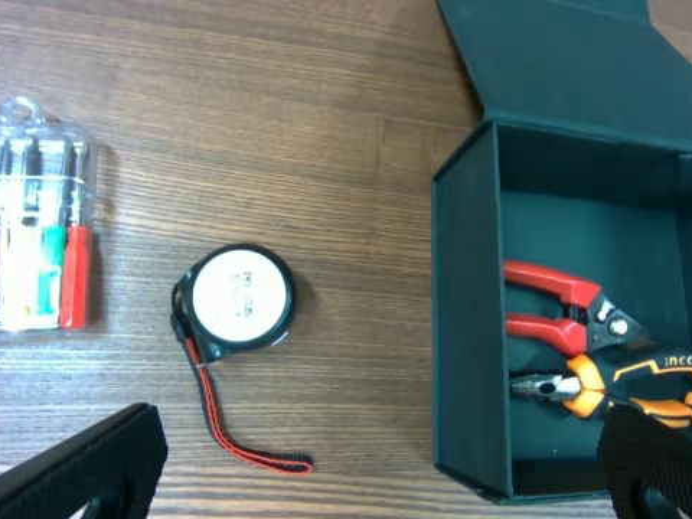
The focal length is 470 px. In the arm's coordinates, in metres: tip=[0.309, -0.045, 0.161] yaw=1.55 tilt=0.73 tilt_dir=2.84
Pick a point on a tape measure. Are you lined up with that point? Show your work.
Tape measure: at (235, 300)
Going straight down, the gripper lands at: (308, 393)
Gap right in the picture ≈ -0.041 m
Gap up in the picture ≈ 0.044 m
Picture right, in the arm's axes = (cos(yaw), sin(yaw)) = (cos(1.55), sin(1.55)) = (0.021, 1.000)
Picture up, in the arm's axes = (-sin(yaw), cos(yaw)) = (-1.000, 0.021)
Move = gap right × picture right + gap up × picture up = -0.041 × (0.021, 1.000) + 0.044 × (-1.000, 0.021) = (-0.045, -0.040) m
Goal = tip + move = (0.309, -0.045) + (-0.045, -0.040) = (0.264, -0.085) m
Length of the move = √((-0.045)² + (-0.040)²) = 0.060 m
Lined up (within 0.02 m)? 0.060 ≥ 0.02, so no
